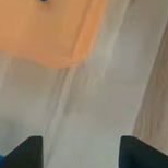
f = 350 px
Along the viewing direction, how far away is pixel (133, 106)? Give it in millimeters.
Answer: 355 millimeters
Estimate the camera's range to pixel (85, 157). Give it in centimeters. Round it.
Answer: 34 centimeters
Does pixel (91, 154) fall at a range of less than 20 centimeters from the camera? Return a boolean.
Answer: false
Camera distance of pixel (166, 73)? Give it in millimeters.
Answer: 367 millimeters
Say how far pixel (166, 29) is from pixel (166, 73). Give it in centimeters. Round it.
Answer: 5 centimeters
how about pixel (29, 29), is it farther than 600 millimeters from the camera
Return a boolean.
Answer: false
